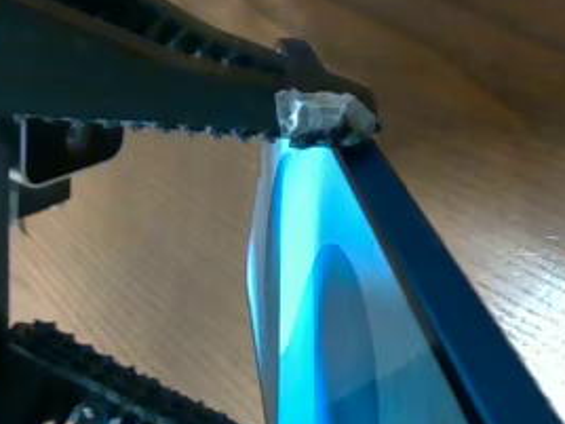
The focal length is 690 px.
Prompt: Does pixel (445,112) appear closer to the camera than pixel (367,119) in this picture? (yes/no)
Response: no

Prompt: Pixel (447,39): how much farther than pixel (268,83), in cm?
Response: 11.1 centimeters

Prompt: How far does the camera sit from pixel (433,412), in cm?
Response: 7.2 centimeters

